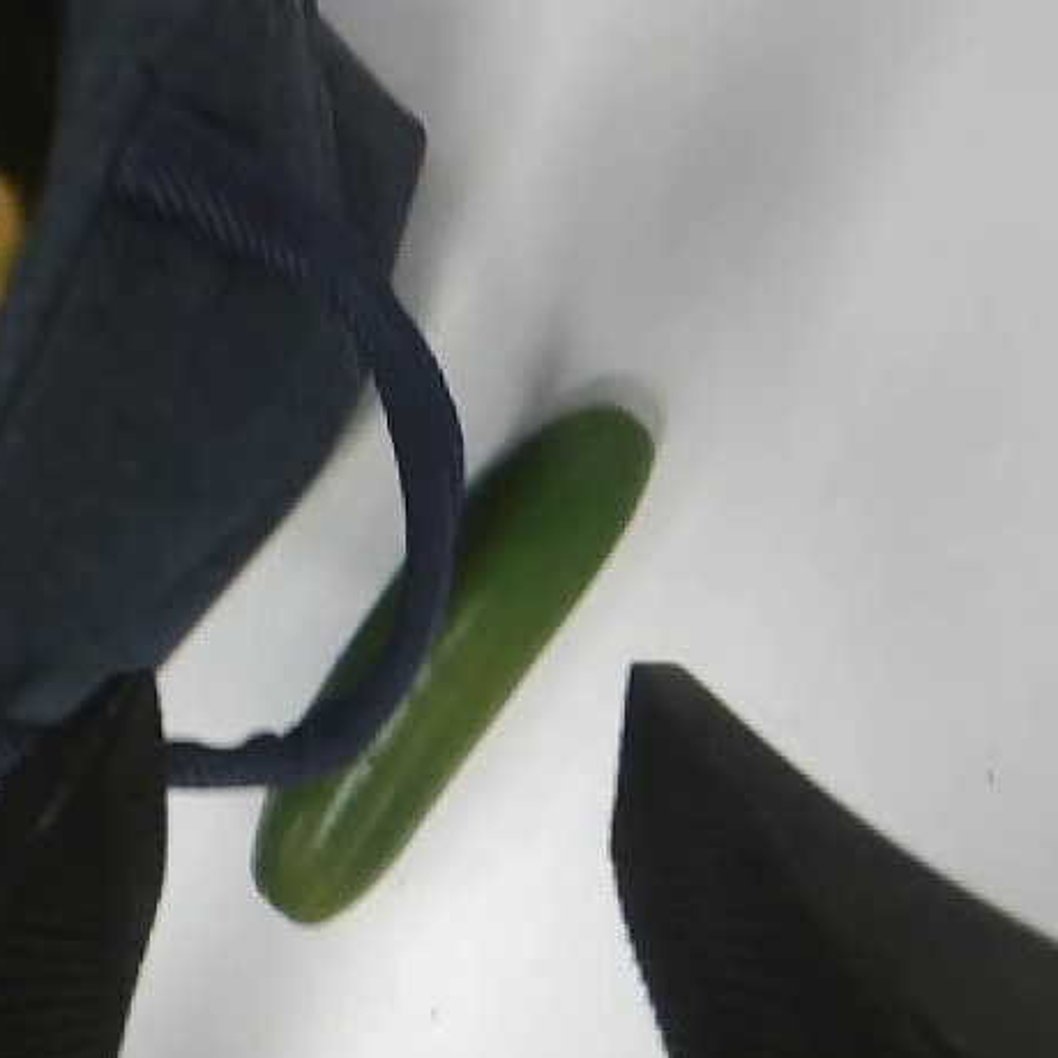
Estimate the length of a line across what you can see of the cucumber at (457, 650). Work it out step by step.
True size ≈ 17.1 cm
Opposite edges: (285, 913), (618, 406)
Size in the image = √((618 - 285)² + (913 - 406)²) = 607 px
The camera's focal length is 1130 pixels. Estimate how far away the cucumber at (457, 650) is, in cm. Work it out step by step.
Depth = focal length × true size / size in the image = 1130 × 17.1 / 607 = 31.8 cm
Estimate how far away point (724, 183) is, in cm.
34.6
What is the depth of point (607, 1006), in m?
0.341
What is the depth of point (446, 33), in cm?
36.2
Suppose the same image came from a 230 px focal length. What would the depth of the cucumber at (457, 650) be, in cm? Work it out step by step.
Depth = focal length × true size / size in the image = 230 × 17.1 / 607 = 6.5 cm
